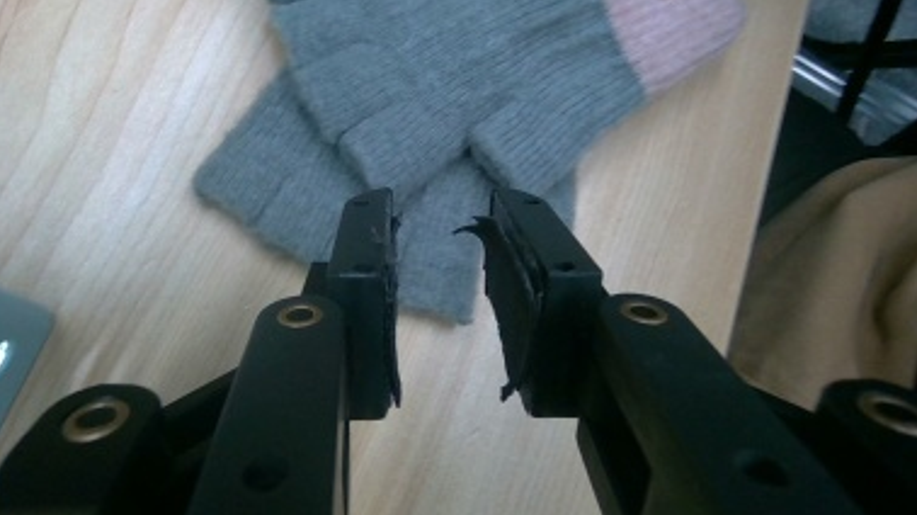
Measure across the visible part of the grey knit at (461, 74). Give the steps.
Actual span ≈ 11.0 cm
Edge pixels: (292, 74), (631, 74)
Span in pixels = 631 - 292 = 339 px
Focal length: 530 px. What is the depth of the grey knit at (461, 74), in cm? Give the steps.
Distance from the camera = focal length · actual span / span in pixels = 530 · 11.0 / 339 = 17.2 cm
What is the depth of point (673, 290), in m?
0.183
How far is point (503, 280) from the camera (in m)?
0.104
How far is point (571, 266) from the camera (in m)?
0.083
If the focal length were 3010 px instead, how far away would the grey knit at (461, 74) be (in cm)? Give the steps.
Distance from the camera = focal length · actual span / span in pixels = 3010 · 11.0 / 339 = 97.7 cm
